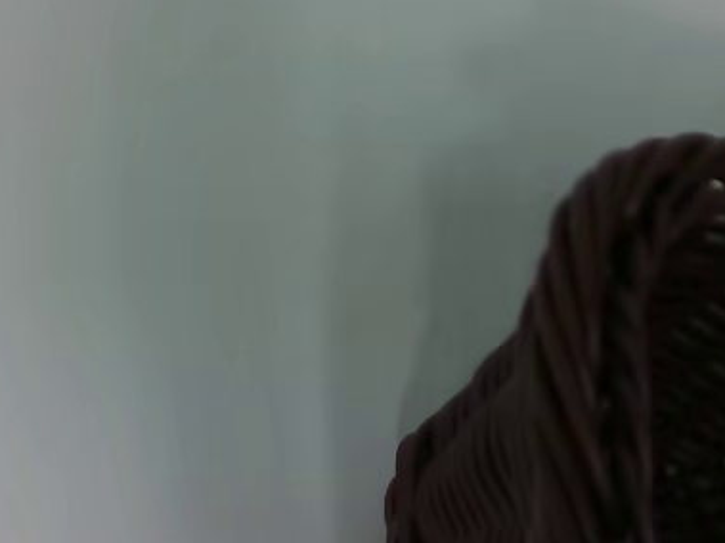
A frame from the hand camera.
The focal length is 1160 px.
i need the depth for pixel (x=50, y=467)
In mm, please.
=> 242mm.
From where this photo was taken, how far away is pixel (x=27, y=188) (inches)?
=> It's 9.8in away.
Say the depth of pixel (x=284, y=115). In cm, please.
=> Somewhere near 27.1cm.
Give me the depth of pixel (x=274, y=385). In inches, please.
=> 10.3in or so.
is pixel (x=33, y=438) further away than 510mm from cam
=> No.
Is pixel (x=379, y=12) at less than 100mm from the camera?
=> No.
